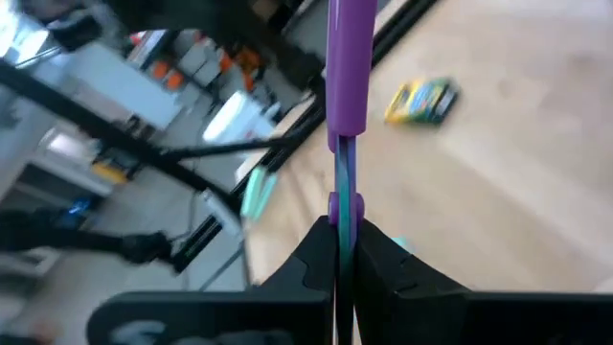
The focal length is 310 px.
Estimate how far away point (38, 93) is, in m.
0.55
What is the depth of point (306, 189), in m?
0.64
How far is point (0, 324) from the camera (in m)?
4.80
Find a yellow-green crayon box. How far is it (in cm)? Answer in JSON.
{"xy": [424, 99], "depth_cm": 48.6}
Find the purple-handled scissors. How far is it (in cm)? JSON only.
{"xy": [351, 14], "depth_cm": 8.0}
